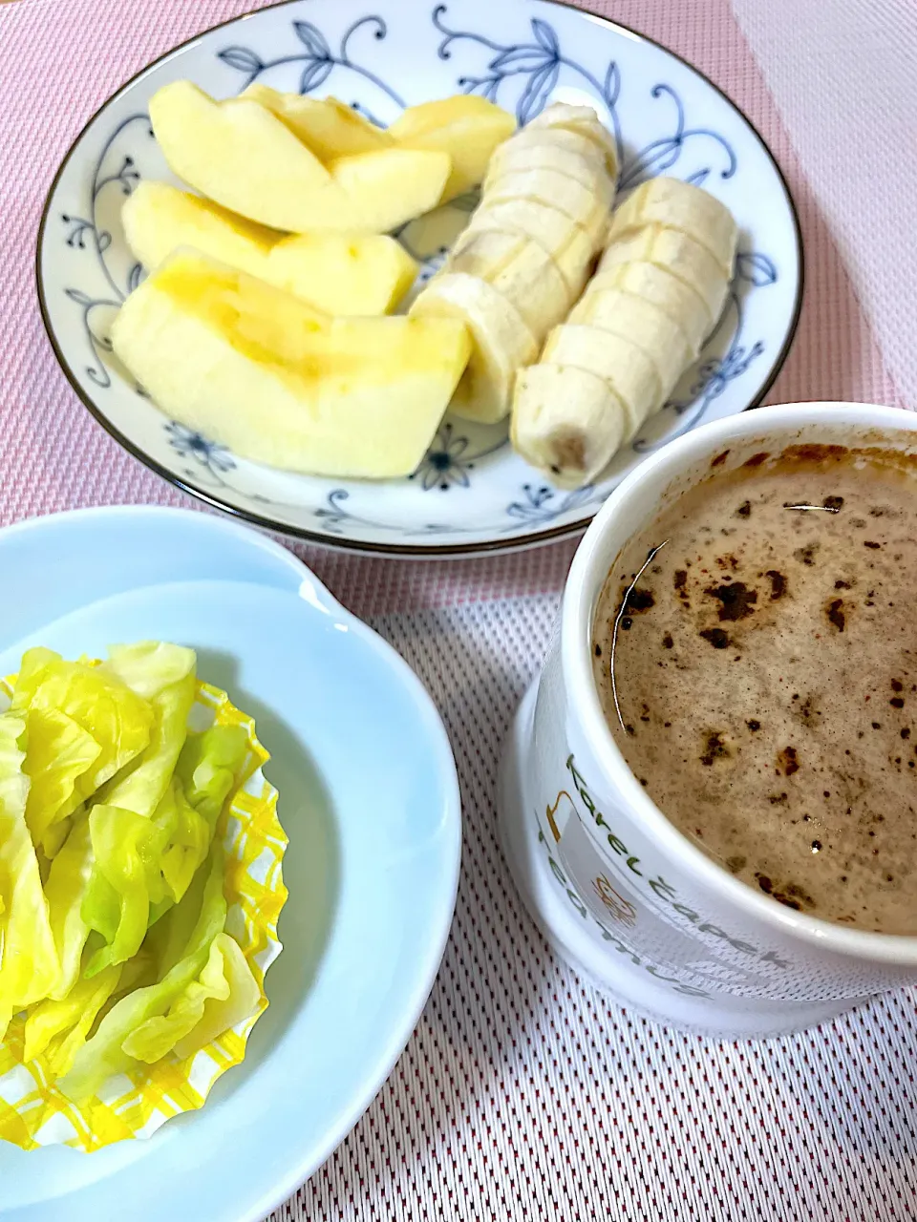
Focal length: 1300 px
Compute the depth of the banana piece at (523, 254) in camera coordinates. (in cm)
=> around 27.7 centimeters
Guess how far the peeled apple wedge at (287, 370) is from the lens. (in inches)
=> around 10.4 inches
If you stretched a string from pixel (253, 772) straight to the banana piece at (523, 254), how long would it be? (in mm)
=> around 127 millimeters
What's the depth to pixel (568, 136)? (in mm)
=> around 290 millimeters
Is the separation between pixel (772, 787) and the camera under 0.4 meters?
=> yes
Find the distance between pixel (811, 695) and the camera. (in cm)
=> around 18.4 centimeters
